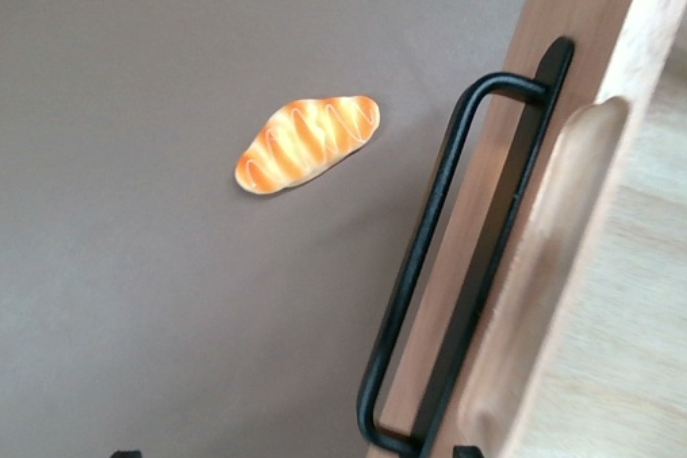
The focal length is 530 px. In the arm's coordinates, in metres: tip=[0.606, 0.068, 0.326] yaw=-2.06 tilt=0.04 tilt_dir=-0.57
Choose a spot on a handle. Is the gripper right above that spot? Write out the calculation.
Handle: at (538, 93)
Spot straight below the gripper: (317, 275)
Error right in the image ~ 0.087 m
Error up in the image ~ 0.109 m
Image right, in the arm's axes = (cos(yaw), sin(yaw)) = (cos(-2.06), sin(-2.06)) = (-0.470, -0.883)
Image up, in the arm's axes = (-sin(yaw), cos(yaw)) = (0.883, -0.470)
Move = error right * image right + error up * image up = 0.087 * (-0.470, -0.883) + 0.109 * (0.883, -0.470) = (0.055, -0.128) m
New position = tip + move = (0.606, 0.068) + (0.055, -0.128) = (0.661, -0.060) m
Distance to move = sqrt(0.055**2 + (-0.128)**2) = 0.139 m
Lined up (within 0.02 m)? 0.139 >= 0.02, so no
